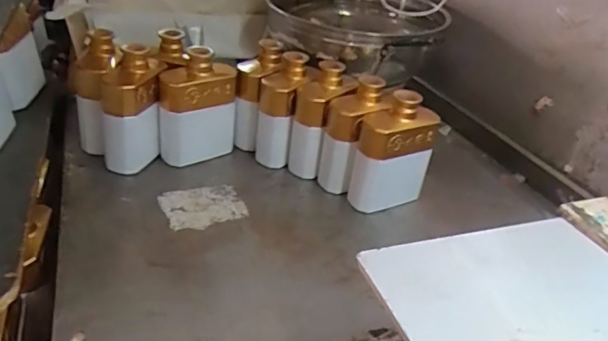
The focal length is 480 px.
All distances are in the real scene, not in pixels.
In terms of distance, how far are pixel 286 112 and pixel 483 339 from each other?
1.266ft

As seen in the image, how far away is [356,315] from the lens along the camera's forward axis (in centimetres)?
50.6

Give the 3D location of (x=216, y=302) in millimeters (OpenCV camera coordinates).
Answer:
(-94, 142, 514)

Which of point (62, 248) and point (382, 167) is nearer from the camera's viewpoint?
point (62, 248)

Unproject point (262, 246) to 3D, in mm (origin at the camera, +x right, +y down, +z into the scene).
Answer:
(-51, 94, 594)

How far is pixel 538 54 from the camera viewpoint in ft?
2.491

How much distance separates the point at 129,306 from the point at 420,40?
57.4cm

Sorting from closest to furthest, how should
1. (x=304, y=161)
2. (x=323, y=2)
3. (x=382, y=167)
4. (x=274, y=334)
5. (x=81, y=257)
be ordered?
(x=274, y=334) < (x=81, y=257) < (x=382, y=167) < (x=304, y=161) < (x=323, y=2)

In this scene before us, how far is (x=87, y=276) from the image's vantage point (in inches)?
20.62

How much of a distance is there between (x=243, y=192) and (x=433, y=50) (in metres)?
0.394

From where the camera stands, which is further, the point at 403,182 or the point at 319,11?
the point at 319,11

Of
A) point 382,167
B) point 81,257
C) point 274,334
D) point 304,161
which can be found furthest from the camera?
point 304,161

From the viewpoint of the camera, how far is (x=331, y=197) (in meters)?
0.691

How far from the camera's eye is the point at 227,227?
0.620 meters

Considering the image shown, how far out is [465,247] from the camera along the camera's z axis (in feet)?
1.457

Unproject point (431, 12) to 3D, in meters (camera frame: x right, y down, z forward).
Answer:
(0.212, -0.261, 0.793)

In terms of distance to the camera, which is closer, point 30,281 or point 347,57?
point 30,281

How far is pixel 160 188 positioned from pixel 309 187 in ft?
0.699

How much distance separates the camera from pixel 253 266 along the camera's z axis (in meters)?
0.561

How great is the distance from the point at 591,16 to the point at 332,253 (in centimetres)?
49.0

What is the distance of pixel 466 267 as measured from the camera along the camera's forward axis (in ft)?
1.480

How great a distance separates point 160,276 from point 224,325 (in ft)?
0.348

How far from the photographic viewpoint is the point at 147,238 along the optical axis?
1.912 ft
